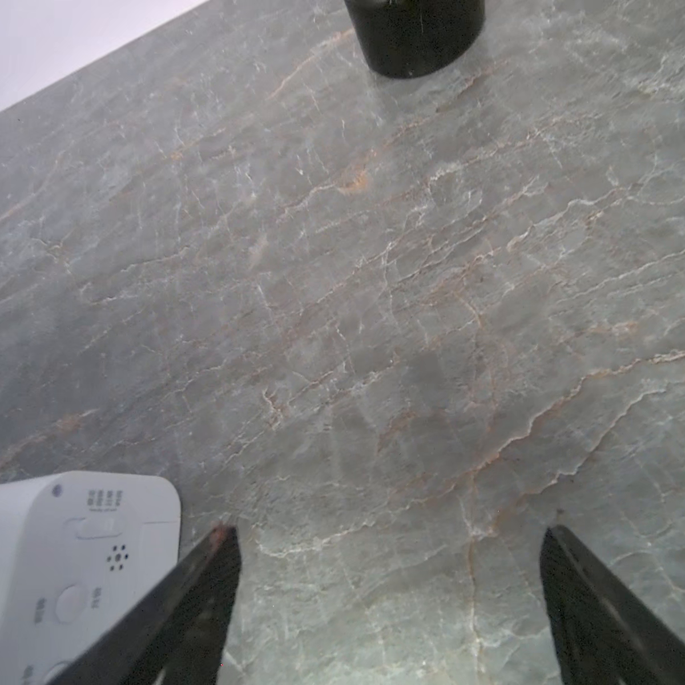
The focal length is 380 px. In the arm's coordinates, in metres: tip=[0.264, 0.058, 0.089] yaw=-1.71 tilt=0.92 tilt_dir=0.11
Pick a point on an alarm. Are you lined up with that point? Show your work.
Alarm: pixel (43, 576)
Spot straight below the gripper: (444, 538)
Error right in the picture: about -0.135 m
Error up in the picture: about -0.012 m
Picture right, in the arm's axes = (cos(yaw), sin(yaw)) = (cos(-1.71), sin(-1.71)) = (-0.139, -0.990)
Picture up, in the arm's axes = (-sin(yaw), cos(yaw)) = (0.990, -0.139)
Move = error right * picture right + error up * picture up = -0.135 * (-0.139, -0.990) + (-0.012) * (0.990, -0.139) = (0.007, 0.135) m
Target = tip + move = (0.264, 0.058) + (0.007, 0.135) = (0.271, 0.193) m
Length of the move = sqrt(0.007^2 + 0.135^2) = 0.135 m
Lined up (within 0.02 m)? 0.135 >= 0.02, so no
